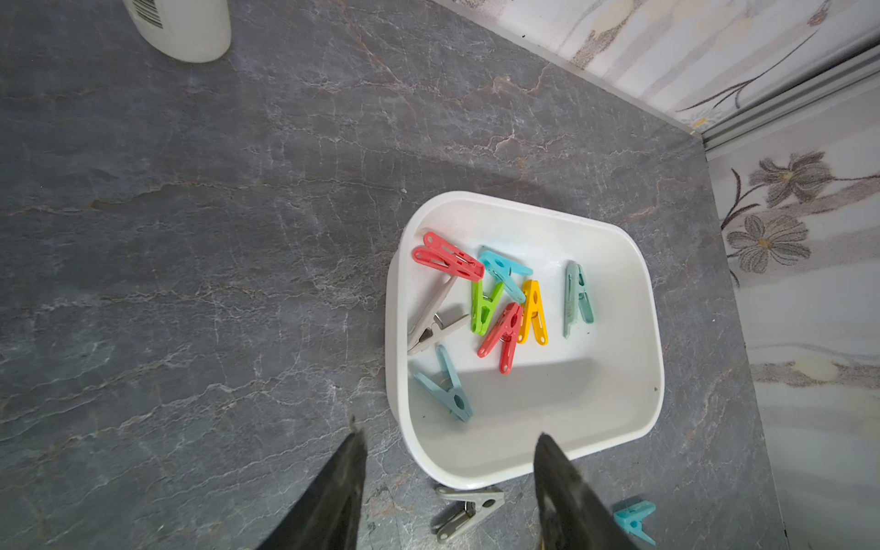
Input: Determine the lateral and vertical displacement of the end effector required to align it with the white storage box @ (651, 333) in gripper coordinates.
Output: right: 0.182 m / down: 0.080 m
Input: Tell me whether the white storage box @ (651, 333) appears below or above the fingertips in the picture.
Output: above
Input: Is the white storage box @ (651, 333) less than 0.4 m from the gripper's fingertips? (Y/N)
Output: Y
